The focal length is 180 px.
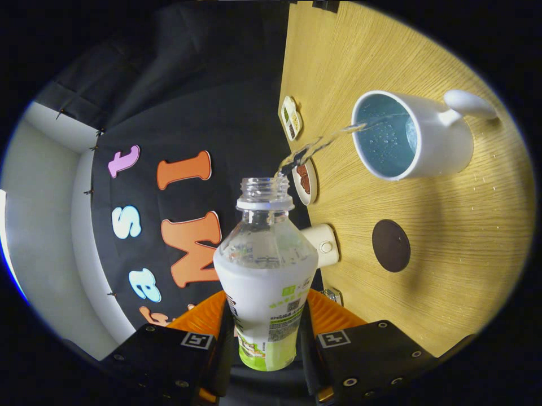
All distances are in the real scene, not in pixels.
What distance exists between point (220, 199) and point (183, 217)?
7.76 inches

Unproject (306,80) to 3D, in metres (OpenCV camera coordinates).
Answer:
(0.095, -0.376, 0.381)

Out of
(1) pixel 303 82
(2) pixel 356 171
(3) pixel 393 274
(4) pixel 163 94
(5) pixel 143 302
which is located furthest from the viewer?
(4) pixel 163 94

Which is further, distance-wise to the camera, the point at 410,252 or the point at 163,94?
the point at 163,94

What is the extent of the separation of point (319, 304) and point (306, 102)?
1.750ft

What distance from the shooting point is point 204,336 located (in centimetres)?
6.3

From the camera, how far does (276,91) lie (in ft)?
2.879

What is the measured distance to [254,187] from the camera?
9.5cm

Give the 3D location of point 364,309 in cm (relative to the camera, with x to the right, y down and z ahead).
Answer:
(23.5, 29.8, 34.1)

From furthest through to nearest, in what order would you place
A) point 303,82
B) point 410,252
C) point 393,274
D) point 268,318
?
point 303,82
point 393,274
point 410,252
point 268,318

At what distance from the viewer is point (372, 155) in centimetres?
13.3

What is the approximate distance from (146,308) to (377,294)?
3.519ft

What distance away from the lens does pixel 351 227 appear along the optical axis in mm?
382

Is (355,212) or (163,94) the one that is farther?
(163,94)

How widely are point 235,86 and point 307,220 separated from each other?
0.973 meters

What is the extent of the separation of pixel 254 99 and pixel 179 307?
129.9 centimetres

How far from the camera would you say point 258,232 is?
0.308 feet

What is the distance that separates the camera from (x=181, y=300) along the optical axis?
682 mm

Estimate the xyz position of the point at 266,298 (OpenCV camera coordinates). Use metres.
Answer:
(-0.002, 0.055, 0.083)

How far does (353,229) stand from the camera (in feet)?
1.241

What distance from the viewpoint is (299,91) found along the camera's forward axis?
461 mm

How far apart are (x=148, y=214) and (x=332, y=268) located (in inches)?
33.53

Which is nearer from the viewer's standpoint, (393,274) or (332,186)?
(393,274)
